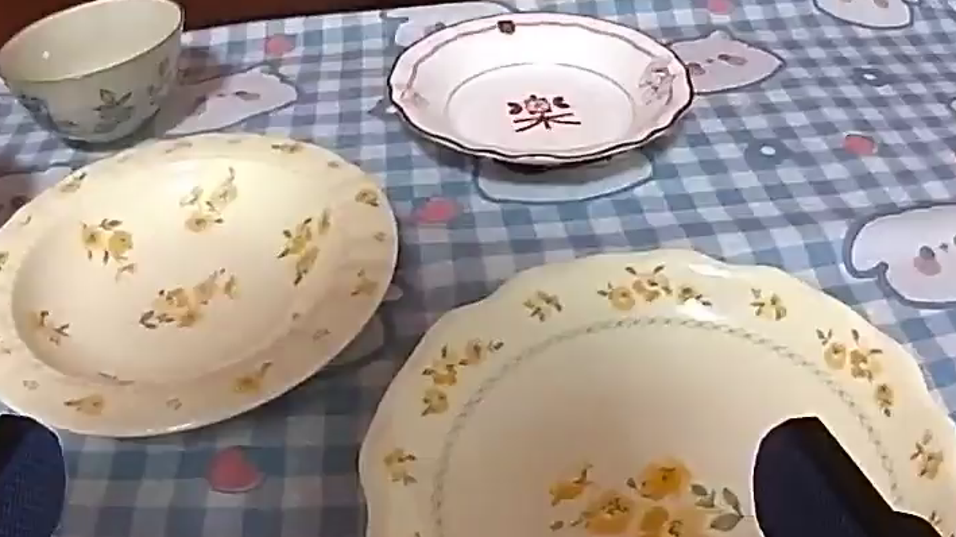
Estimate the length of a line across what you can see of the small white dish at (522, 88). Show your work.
Actual size ≈ 17.6 cm
Edge pixels: (390, 89), (692, 89)
Size in pixels = 692 - 390 = 302 px
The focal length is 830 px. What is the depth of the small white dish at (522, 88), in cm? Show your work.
Distance = focal length × actual size / size in pixels = 830 × 17.6 / 302 = 48.4 cm
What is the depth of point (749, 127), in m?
0.481
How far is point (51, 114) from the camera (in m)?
0.464
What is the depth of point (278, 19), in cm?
63.3
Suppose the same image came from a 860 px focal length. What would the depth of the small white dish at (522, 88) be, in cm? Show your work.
Distance = focal length × actual size / size in pixels = 860 × 17.6 / 302 = 50.1 cm
